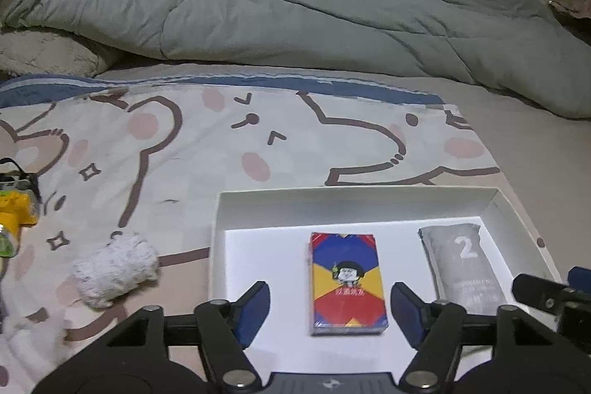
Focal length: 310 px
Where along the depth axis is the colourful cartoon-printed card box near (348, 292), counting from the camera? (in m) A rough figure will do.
Roughly 0.24m from the viewpoint.
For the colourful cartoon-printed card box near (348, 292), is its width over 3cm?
Yes
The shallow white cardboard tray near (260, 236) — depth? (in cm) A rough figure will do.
About 29cm from the camera.
